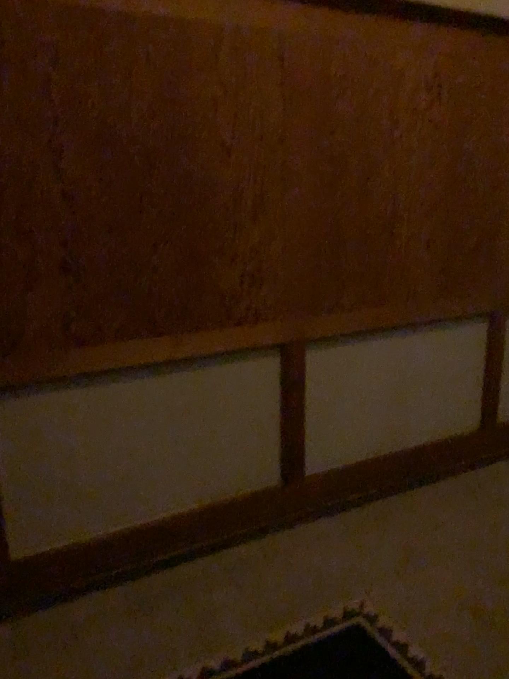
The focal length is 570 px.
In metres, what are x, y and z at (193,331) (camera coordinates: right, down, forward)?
(-0.23, 0.00, 2.21)

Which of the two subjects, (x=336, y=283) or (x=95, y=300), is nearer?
(x=95, y=300)

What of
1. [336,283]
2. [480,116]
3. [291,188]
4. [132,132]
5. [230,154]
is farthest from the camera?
[480,116]

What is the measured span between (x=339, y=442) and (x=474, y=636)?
3.25ft

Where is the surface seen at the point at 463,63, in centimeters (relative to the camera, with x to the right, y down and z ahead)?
(95, -121, 255)

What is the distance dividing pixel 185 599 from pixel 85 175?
157cm

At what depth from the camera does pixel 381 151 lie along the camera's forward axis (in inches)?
96.0

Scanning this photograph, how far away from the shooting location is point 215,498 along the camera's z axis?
2443mm

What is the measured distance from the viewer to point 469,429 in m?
3.12

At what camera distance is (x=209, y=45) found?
199 centimetres

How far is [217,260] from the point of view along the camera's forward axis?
7.21 ft

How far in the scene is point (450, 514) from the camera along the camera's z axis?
2637 mm

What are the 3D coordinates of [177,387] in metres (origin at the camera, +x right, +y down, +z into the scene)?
(-0.30, 0.22, 2.26)

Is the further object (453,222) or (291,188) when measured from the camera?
(453,222)

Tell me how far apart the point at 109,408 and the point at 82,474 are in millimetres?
272

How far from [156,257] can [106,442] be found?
74 cm

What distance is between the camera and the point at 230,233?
2.20m

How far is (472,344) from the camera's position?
9.82ft

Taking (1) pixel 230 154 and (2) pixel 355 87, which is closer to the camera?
(1) pixel 230 154

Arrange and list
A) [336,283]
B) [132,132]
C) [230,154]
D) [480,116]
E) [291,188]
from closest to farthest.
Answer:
[132,132] → [230,154] → [291,188] → [336,283] → [480,116]

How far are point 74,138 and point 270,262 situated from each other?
87 centimetres

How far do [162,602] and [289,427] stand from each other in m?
0.88

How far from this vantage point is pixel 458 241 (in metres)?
2.76
